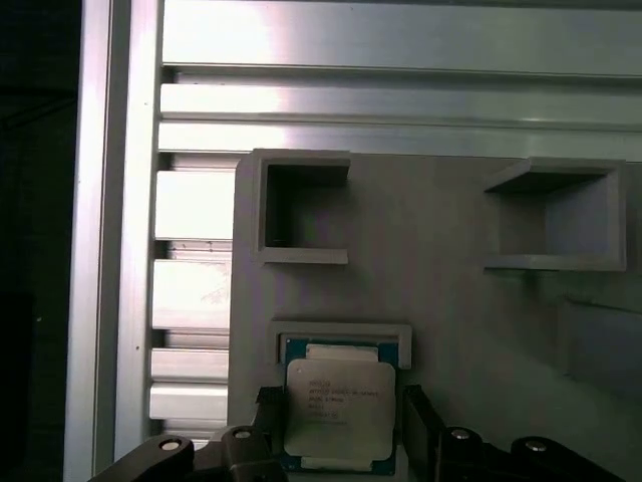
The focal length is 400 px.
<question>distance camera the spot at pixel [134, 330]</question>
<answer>Maybe 17.8 cm.</answer>
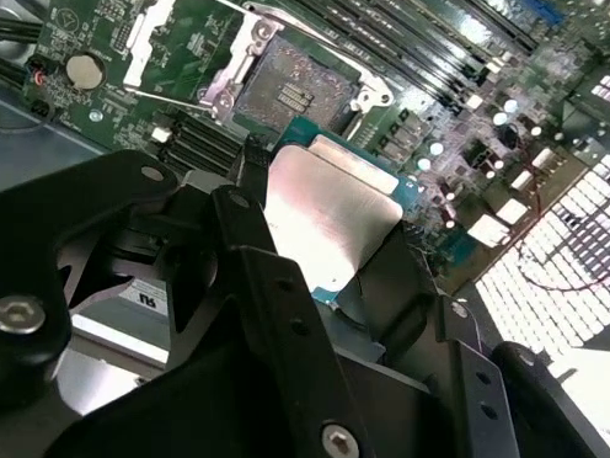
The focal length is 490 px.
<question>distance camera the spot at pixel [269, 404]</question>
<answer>Maybe 6.7 cm.</answer>
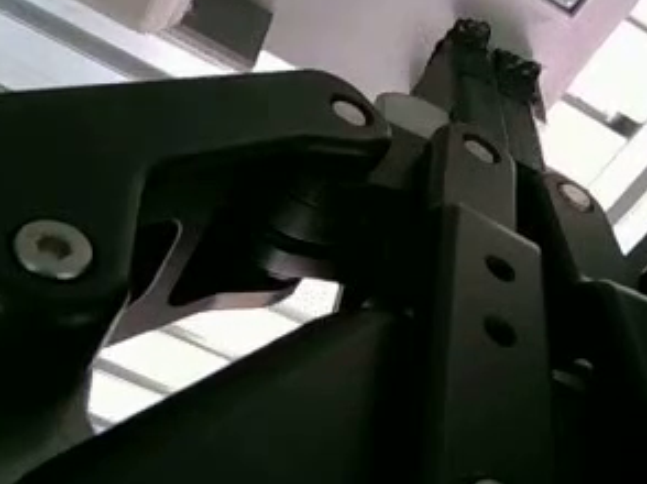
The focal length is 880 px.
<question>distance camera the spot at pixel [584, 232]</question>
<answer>Maybe 11.7 cm.</answer>
